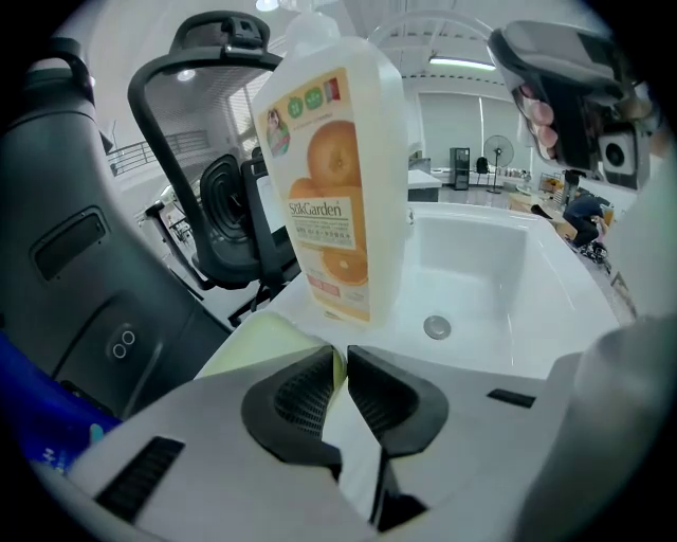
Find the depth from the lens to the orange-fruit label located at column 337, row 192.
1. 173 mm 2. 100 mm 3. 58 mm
2. 100 mm
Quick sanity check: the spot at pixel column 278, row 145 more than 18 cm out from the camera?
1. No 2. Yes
1. No
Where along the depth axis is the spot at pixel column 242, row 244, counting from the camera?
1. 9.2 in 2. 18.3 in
2. 18.3 in
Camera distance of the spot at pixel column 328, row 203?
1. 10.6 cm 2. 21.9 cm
1. 10.6 cm
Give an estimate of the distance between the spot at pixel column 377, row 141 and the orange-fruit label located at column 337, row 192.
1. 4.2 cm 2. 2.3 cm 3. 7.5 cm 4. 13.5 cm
1. 4.2 cm
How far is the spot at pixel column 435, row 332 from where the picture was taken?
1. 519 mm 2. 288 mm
2. 288 mm
